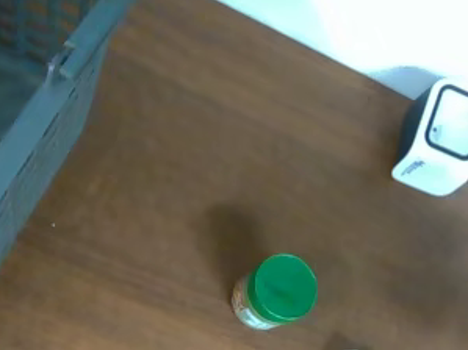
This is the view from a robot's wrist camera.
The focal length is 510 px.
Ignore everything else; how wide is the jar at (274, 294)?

The physical width of the jar at (274, 294) comes out to 6.4 cm.

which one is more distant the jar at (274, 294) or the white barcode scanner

Between the jar at (274, 294) and the white barcode scanner, the object deeper in the scene is the white barcode scanner.

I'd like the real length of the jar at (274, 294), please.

The overall length of the jar at (274, 294) works out to 9.5 cm.

